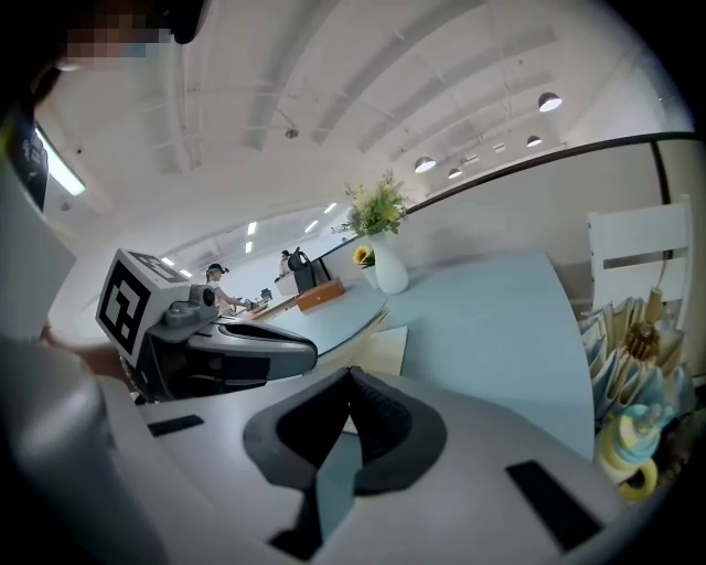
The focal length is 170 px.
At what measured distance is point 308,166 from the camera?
296.1cm

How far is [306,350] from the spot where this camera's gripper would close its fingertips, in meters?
0.039

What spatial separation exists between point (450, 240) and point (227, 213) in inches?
118.04

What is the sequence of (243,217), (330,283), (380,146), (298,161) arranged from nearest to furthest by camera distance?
(330,283) < (243,217) < (298,161) < (380,146)

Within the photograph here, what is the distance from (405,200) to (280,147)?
364.3 cm

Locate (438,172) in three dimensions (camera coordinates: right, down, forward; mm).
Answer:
(2733, -3580, 4313)

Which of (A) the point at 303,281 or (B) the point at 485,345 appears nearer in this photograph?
(B) the point at 485,345

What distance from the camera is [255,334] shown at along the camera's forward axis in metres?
0.156

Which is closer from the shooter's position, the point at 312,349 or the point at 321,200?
the point at 312,349

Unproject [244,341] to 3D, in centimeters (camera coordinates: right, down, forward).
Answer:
(-8.3, 4.3, 11.2)

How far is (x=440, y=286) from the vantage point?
1.419 ft

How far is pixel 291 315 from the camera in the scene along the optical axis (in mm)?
856

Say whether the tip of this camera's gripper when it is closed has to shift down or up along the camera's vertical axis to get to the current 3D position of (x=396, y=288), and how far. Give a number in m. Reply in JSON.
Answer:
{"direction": "up", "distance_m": 0.045}

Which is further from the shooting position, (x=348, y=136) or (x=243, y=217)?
(x=348, y=136)

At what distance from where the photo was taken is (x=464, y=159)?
11.658 feet

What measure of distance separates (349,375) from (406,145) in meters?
5.384

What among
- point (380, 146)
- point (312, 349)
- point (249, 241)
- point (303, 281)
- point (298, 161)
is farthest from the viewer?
point (249, 241)

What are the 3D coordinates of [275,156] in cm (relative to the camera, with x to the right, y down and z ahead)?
(-147.2, -249.5, 255.1)

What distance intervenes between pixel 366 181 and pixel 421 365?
466.7cm

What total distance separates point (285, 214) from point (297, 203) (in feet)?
1.088

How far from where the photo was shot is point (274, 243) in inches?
182.00

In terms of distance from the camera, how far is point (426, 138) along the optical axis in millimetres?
3379

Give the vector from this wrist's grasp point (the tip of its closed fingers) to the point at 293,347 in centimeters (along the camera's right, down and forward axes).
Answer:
(-4.0, -0.3, 2.0)

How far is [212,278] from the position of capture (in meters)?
1.779

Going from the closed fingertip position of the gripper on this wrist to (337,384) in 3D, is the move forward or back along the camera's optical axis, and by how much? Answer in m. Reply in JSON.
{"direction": "back", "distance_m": 0.020}

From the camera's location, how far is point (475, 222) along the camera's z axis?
1.567 ft

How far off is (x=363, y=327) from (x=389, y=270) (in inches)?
8.06
